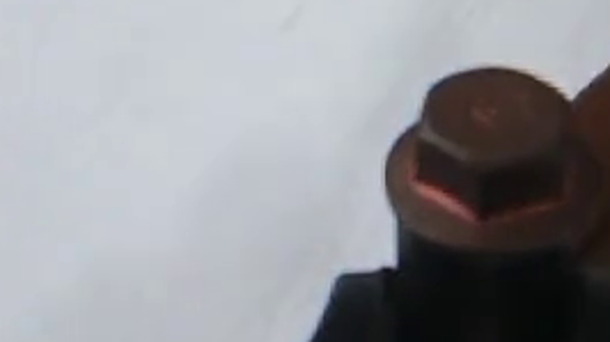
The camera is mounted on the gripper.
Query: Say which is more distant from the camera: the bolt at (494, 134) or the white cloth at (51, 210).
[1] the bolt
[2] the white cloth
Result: 2
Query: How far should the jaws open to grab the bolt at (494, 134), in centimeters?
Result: 1.4 cm.
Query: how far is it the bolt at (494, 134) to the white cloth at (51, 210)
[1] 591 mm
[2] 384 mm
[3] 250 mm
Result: 2
